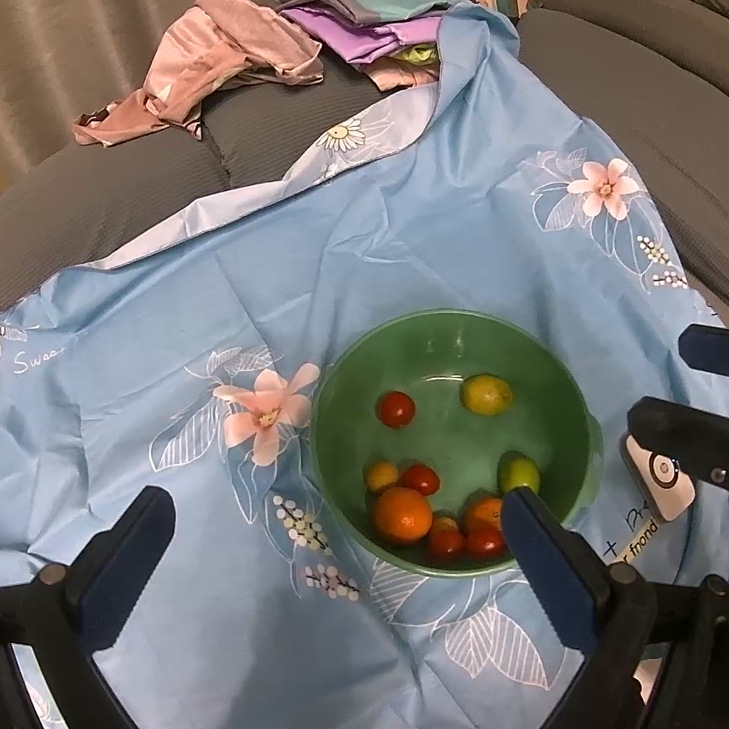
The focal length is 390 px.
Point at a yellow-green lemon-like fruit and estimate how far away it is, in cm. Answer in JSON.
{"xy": [485, 394], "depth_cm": 32.0}
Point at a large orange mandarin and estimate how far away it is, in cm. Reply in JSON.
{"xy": [403, 513], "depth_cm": 26.7}
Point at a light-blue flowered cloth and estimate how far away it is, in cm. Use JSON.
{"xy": [213, 294], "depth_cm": 45.4}
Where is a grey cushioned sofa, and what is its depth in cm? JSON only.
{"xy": [149, 173], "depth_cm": 43.8}
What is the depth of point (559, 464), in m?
0.27
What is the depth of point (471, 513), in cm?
27.2
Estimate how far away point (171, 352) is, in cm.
41.8
